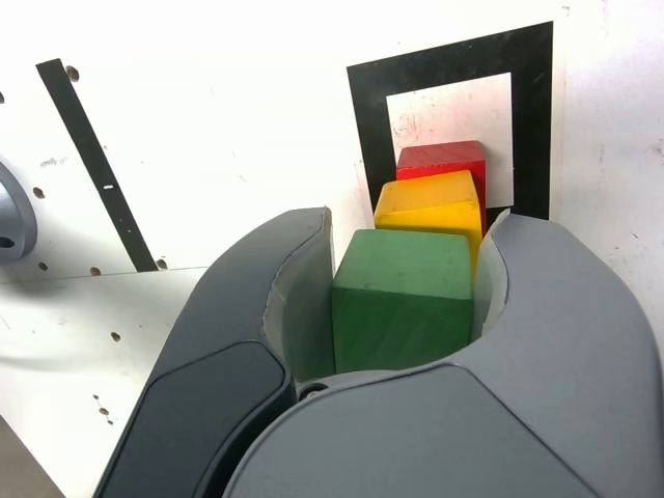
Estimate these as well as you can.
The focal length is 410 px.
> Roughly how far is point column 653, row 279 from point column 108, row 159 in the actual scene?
~0.344 metres
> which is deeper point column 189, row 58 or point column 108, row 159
The farther one is point column 108, row 159.
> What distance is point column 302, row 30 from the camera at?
Somewhere near 0.207 metres.
